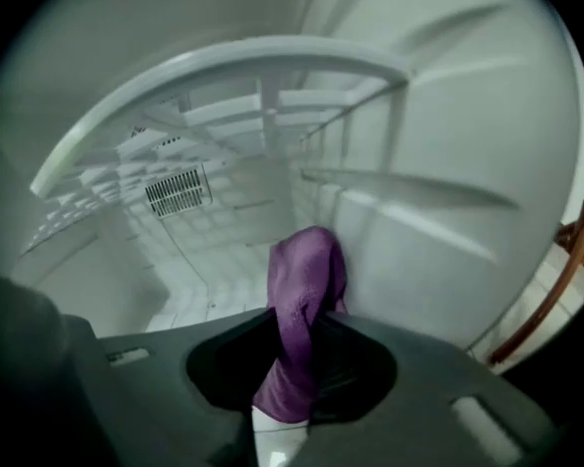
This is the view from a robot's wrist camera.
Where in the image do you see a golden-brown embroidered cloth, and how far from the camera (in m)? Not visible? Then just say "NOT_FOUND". NOT_FOUND
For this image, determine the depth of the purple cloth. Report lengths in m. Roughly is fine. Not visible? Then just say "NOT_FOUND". 0.09
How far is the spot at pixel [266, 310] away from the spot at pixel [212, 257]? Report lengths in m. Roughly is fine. 0.17
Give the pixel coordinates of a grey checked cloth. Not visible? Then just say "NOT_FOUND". NOT_FOUND
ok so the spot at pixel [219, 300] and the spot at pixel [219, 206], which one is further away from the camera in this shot spot at pixel [219, 300]
